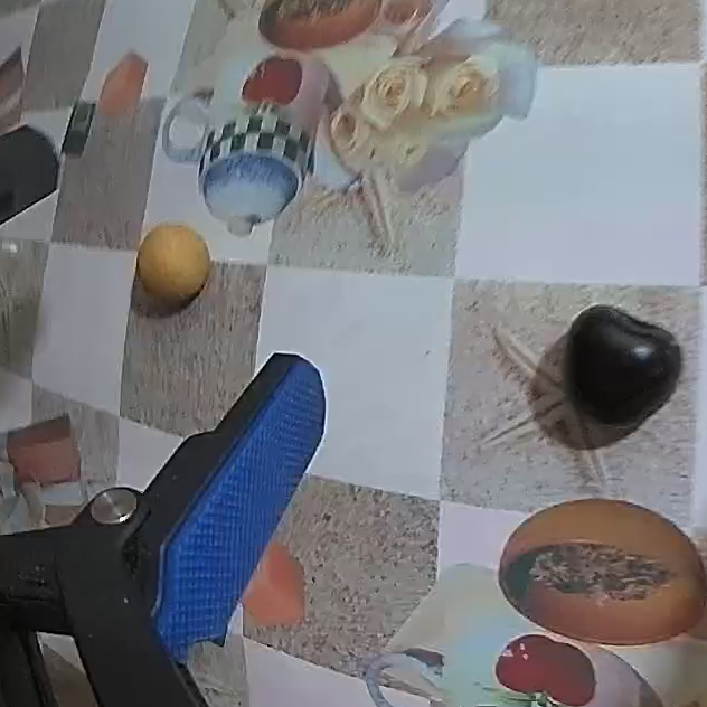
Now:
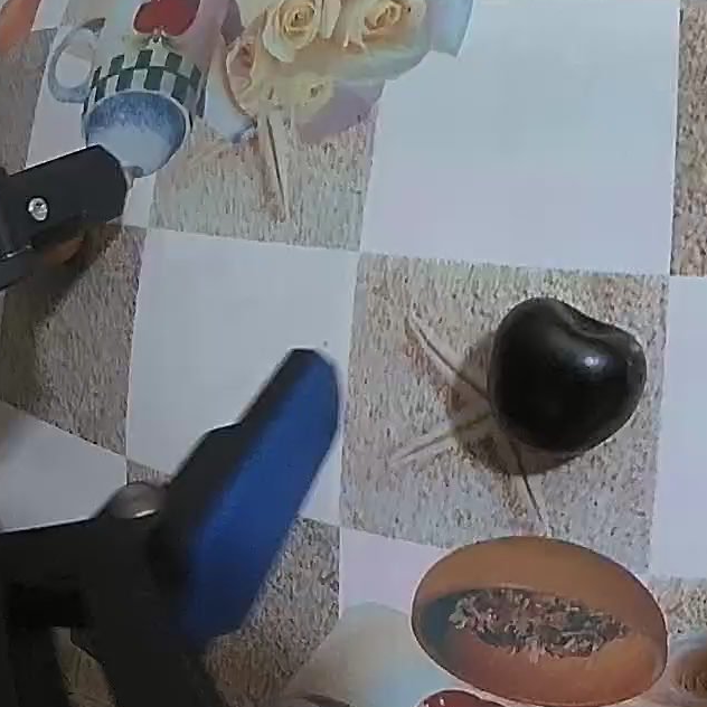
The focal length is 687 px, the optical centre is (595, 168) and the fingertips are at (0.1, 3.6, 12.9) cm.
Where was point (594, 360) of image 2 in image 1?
[644, 350]
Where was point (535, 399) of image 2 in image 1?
[598, 386]
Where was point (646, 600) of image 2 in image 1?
[689, 548]
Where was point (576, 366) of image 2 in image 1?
[630, 356]
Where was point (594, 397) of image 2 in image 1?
[643, 382]
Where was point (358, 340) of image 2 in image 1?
[455, 349]
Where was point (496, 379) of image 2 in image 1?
[567, 373]
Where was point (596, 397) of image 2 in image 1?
[645, 382]
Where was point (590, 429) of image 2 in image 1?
[640, 408]
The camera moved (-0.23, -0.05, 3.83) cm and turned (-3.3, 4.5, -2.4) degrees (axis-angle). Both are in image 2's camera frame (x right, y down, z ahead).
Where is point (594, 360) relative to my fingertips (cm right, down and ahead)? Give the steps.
Same point in image 1: (644, 350)
Lens distortion: small
Corrected for the turn = (644, 350) rotated by (3.3, -4.5, 2.4) degrees = (583, 309)
Disparity in y = 309 - 360 = -51 px
Pixels from centre = 309 - 168 = 141 px
Depth = (focal length · move down - pixels from centre · move ahead) / disparity = (687 · (-0.05) - 141 · 3.83) / (-51) = (-34.35 - 540.03) / (-51) = -574.38 / (-51) = 11.3 cm
Right of the camera = (x - centre x) · depth / focal length = (594 - 595) · 11.3 / 687 = 0.0 cm
Down from the camera = (y - centre y) · depth / focal length = (360 - 168) · 11.3 / 687 = 3.2 cm
Offset = (right, down, depth) - fingertips = (0.0, 3.2, 11.3) - (0.1, 3.6, 12.9) = (-0.1, -0.4, -1.6) cm
Would the fingertips close on that exact spot? yes
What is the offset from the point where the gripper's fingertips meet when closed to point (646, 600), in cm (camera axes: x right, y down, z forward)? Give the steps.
Same point in image 1: (689, 548)
Lens distortion: too large to triangulate
Depth ≈ 11.6 cm
Right of the camera ≈ 1.0 cm
Down from the camera ≈ 8.5 cm
Offset = (right, down, depth) - fingertips = (1.0, 8.5, 11.6) - (0.1, 3.6, 12.9) = (0.9, 4.9, -1.3) cm
Would the fingertips close on that exact spot? no
